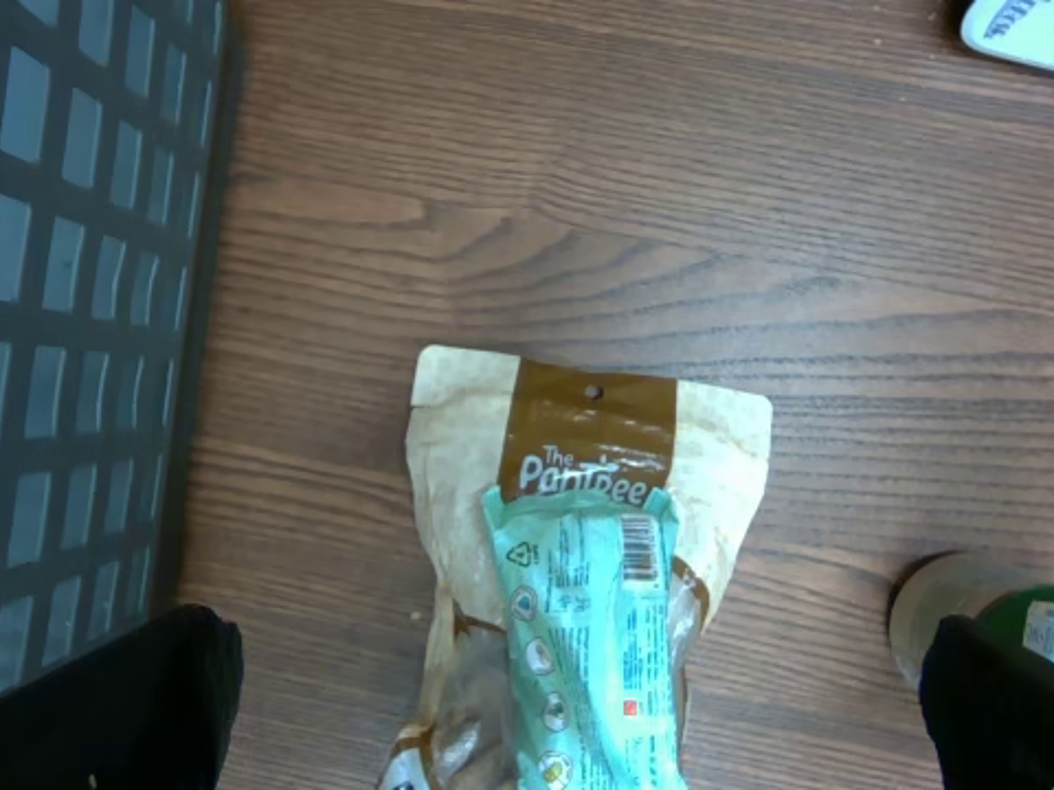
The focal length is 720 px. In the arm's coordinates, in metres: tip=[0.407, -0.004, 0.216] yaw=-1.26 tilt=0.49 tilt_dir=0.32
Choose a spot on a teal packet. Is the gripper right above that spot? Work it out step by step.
Teal packet: pixel (582, 615)
Going straight down, the gripper lands at: (572, 501)
Offset right in the picture ≈ 0.004 m
Offset up in the picture ≈ -0.041 m
Picture right, in the arm's axes = (cos(yaw), sin(yaw)) = (cos(-1.26), sin(-1.26)) = (0.306, -0.952)
Picture up, in the arm's axes = (-sin(yaw), cos(yaw)) = (0.952, 0.306)
Move = offset right × picture right + offset up × picture up = 0.004 × (0.306, -0.952) + (-0.041) × (0.952, 0.306) = (-0.038, -0.016) m
New position = tip + move = (0.407, -0.004) + (-0.038, -0.016) = (0.369, -0.020) m
Distance to move = √((-0.038)² + (-0.016)²) = 0.041 m
Lined up (within 0.02 m)? 0.041 ≥ 0.02, so no
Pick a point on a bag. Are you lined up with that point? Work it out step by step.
Bag: pixel (593, 439)
Going straight down, the gripper lands at: (572, 501)
Offset right in the picture ≈ 0.008 m
Offset up in the picture ≈ 0.024 m
Picture right, in the arm's axes = (cos(yaw), sin(yaw)) = (cos(-1.26), sin(-1.26)) = (0.306, -0.952)
Picture up, in the arm's axes = (-sin(yaw), cos(yaw)) = (0.952, 0.306)
Move = offset right × picture right + offset up × picture up = 0.008 × (0.306, -0.952) + 0.024 × (0.952, 0.306) = (0.025, 0.000) m
New position = tip + move = (0.407, -0.004) + (0.025, 0.000) = (0.432, -0.004) m
Distance to move = √(0.025² + 0.000²) = 0.025 m
Lined up (within 0.02 m)? 0.025 ≥ 0.02, so no
